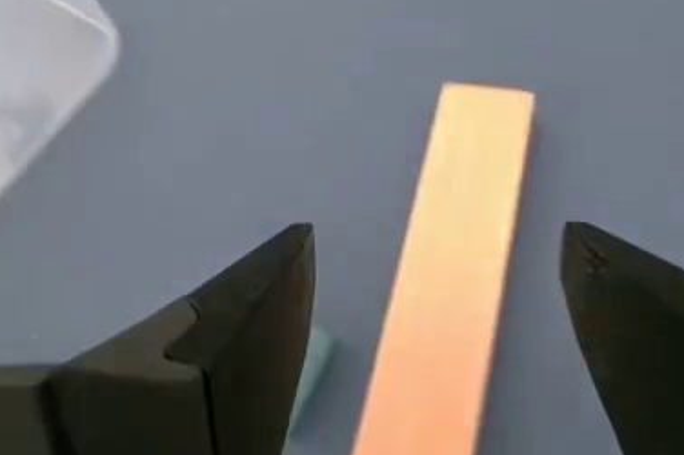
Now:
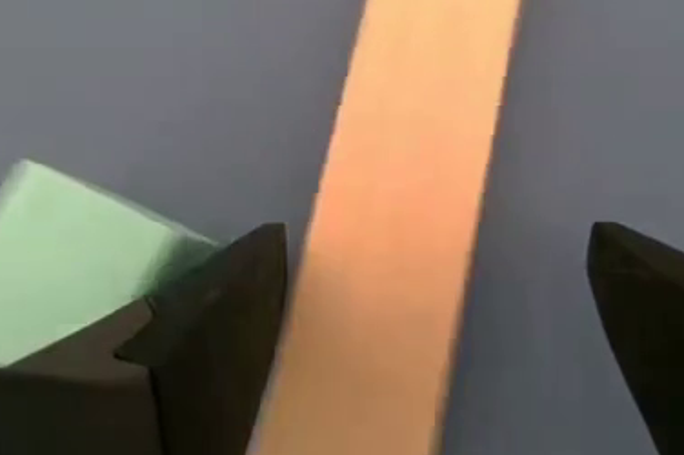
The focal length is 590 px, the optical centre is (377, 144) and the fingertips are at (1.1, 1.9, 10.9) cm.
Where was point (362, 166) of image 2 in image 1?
[416, 284]
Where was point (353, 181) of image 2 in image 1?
[412, 292]
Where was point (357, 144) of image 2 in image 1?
[412, 271]
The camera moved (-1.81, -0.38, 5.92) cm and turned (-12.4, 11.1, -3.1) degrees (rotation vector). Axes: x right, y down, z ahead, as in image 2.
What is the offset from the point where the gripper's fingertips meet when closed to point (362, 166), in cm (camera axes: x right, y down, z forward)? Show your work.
Match in image 1: (416, 284)
Lens distortion: small
Corrected for the turn = (416, 284) rotated by (12.4, -11.1, 3.1) degrees = (297, 153)
Parallax in x = 297 − 362 = -65 px
Pixels from centre = 297 − 377 = -80 px
Depth = (focal length × move right − pixels from centre × move ahead) / parallax = (590 × (-1.81) − (-80) × 5.92) / (-65) = (-1067.9 − (-473.6)) / (-65) = -594.3 / (-65) = 9.1 cm
Right of the camera = (x − centre x) × depth / focal length = (362 − 377) × 9.1 / 590 = -0.2 cm
Down from the camera = (y − centre y) × depth / focal length = (166 − 144) × 9.1 / 590 = 0.3 cm
Offset = (right, down, depth) − fingertips = (-0.2, 0.3, 9.1) − (1.1, 1.9, 10.9) = (-1.3, -1.6, -1.8) cm
Would the fingertips close on that exact spot? no
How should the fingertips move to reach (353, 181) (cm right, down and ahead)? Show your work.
Match in image 1: (412, 292)
Lens distortion: small
Corrected for the turn = (412, 292) rotated by (12.4, -11.1, 3.1) degrees = (293, 160)
Parallax in x = 293 − 353 = -60 px
Pixels from centre = 293 − 377 = -84 px
Depth = (focal length × move right − pixels from centre × move ahead) / parallax = (590 × (-1.81) − (-84) × 5.92) / (-60) = (-1067.9 − (-497.28)) / (-60) = -570.62 / (-60) = 9.5 cm
Right of the camera = (x − centre x) × depth / focal length = (353 − 377) × 9.5 / 590 = -0.4 cm
Down from the camera = (y − centre y) × depth / focal length = (181 − 144) × 9.5 / 590 = 0.6 cm
Offset = (right, down, depth) − fingertips = (-0.4, 0.6, 9.5) − (1.1, 1.9, 10.9) = (-1.5, -1.3, -1.4) cm
Would the fingertips close on that exact spot? maybe
